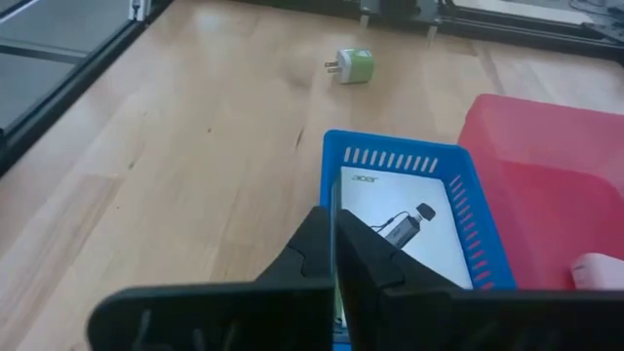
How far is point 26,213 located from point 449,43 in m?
0.55

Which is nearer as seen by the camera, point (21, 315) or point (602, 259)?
point (21, 315)

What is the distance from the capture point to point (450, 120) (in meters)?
0.36

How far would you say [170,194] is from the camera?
25.5cm

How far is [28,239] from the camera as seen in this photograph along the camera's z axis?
0.22m

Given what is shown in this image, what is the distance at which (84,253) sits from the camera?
8.53 inches

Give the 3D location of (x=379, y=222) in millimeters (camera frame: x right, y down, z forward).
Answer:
(47, 34, 219)

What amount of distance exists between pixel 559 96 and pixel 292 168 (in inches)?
15.40

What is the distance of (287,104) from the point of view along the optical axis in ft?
1.14

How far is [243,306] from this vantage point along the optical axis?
0.137ft

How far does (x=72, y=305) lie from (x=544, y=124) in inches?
15.77

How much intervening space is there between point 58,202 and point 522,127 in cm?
40.3

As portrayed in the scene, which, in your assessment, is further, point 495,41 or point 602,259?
point 495,41

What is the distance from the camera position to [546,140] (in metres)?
0.30

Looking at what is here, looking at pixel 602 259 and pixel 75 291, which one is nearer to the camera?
pixel 75 291

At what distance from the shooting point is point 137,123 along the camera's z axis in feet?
0.99

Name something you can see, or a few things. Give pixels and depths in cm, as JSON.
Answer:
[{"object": "white card", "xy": [395, 226], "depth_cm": 21.8}, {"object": "plug", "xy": [350, 66], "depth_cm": 36.4}]

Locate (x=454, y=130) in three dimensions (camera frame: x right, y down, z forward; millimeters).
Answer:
(159, -48, 350)
